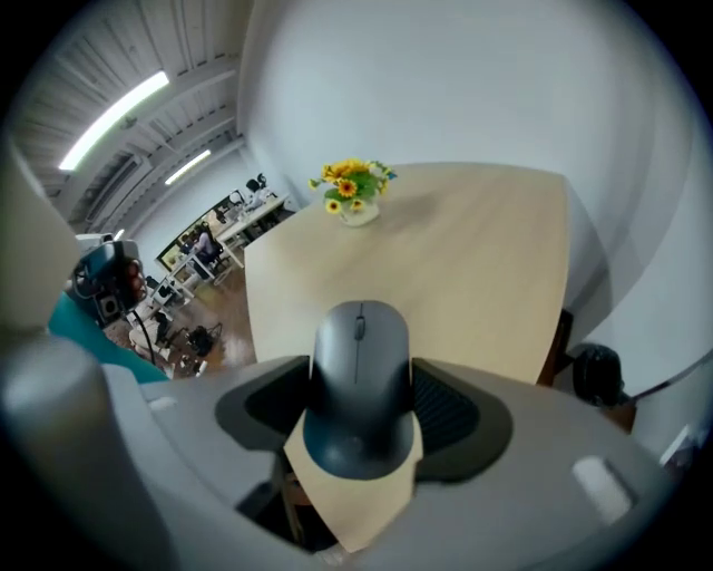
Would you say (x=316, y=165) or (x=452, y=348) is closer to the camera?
(x=452, y=348)

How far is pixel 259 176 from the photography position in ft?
8.194

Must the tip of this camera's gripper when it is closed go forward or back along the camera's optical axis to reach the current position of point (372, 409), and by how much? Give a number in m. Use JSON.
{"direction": "back", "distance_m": 0.038}

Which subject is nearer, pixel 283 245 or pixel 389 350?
pixel 389 350

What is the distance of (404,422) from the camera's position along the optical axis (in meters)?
0.071

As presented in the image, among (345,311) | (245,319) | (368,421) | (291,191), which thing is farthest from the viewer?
(291,191)

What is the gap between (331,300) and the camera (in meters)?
0.282

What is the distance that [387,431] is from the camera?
64mm

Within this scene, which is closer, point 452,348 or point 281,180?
point 452,348

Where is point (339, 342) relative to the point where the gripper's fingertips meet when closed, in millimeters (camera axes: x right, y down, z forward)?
(-2, -20, -21)

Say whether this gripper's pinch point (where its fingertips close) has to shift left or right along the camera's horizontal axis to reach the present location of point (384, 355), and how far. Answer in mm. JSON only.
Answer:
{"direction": "right", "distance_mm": 21}

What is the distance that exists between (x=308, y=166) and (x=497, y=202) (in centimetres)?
210.8

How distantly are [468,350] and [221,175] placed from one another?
18.711ft

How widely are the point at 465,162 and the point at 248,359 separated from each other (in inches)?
89.22

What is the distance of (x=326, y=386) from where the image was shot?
76 millimetres

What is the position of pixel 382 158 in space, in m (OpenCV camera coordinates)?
(0.172, -0.817, 0.976)

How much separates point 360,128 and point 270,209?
1095 mm

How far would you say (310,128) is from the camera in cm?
123.4

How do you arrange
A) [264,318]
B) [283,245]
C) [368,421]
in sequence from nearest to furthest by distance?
1. [368,421]
2. [264,318]
3. [283,245]

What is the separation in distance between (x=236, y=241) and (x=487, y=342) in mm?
4552

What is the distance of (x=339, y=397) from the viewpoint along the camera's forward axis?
0.071 metres

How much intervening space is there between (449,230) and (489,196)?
0.198m

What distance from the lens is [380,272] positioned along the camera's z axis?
0.288m

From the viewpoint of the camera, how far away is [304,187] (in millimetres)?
2302

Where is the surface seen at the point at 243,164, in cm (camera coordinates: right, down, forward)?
(-306.8, -314.1, 348.1)

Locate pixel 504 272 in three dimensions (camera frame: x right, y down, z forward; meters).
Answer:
(0.211, -0.012, 0.195)

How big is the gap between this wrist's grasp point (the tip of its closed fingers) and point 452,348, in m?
0.126
